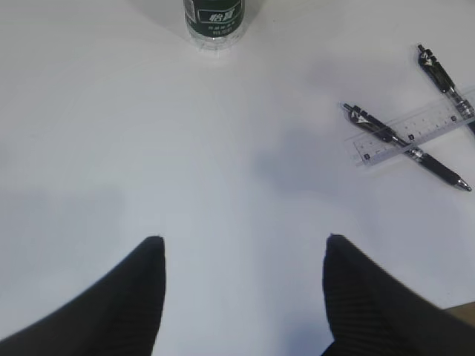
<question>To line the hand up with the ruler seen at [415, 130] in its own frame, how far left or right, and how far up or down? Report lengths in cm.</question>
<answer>right by 17.7 centimetres; down by 2.8 centimetres</answer>
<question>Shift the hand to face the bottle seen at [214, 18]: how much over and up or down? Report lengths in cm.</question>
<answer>left by 2.6 centimetres; up by 7.8 centimetres</answer>
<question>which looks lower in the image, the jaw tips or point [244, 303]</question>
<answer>point [244, 303]</answer>
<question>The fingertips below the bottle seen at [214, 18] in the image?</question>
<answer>yes</answer>
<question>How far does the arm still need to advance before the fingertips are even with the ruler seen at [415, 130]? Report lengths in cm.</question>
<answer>approx. 26.3 centimetres</answer>
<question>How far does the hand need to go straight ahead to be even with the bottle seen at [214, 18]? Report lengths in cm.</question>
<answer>approx. 26.0 centimetres</answer>
